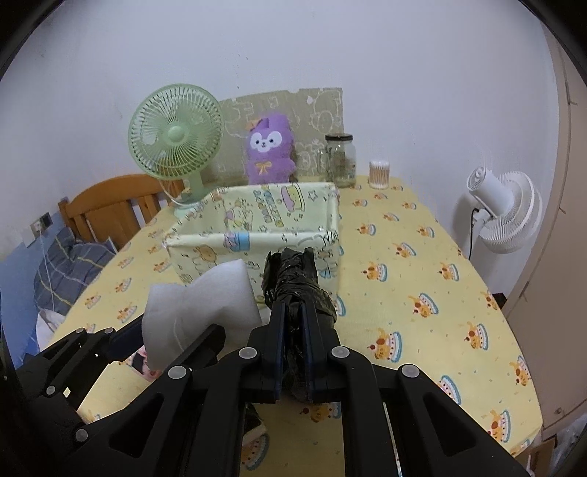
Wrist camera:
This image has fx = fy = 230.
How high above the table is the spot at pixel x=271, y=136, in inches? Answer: 5.7 inches
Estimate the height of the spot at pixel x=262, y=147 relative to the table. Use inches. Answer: 4.6 inches
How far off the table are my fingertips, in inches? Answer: 3.9 inches
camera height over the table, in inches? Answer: 8.0 inches
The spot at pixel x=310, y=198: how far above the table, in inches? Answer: 3.0 inches
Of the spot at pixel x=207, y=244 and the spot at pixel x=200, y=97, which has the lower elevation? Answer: The spot at pixel x=207, y=244
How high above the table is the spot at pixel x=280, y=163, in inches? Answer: 2.8 inches
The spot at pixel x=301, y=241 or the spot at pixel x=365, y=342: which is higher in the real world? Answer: The spot at pixel x=301, y=241
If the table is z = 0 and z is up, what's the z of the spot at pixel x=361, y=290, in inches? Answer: 0.0 inches
